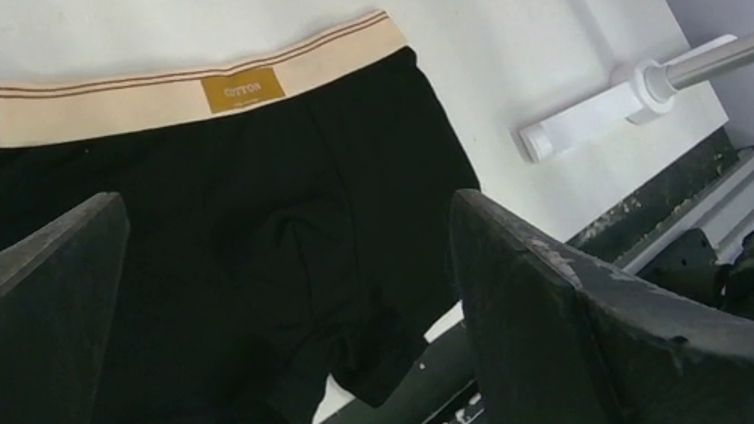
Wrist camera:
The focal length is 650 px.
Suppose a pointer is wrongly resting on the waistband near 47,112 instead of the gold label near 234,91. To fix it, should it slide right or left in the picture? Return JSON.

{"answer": "right"}

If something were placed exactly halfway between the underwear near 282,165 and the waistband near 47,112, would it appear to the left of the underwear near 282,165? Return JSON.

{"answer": "yes"}

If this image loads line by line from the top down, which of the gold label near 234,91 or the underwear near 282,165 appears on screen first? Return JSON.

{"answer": "the gold label"}

